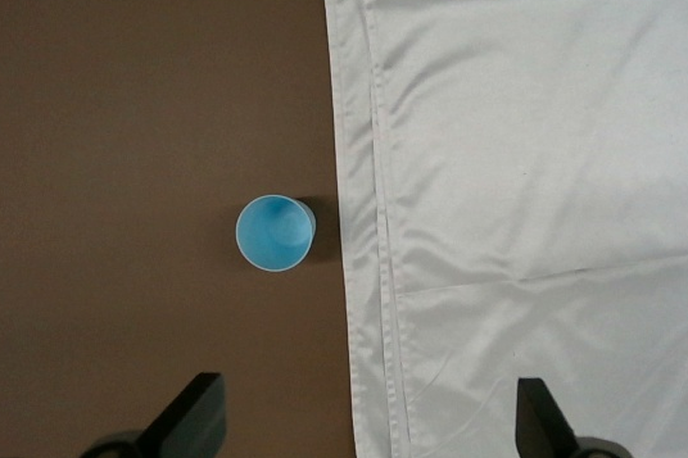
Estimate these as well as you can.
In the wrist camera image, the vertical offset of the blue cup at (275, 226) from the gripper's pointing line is 0.9 cm up.
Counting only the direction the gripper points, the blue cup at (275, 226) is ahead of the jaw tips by 41.4 cm.
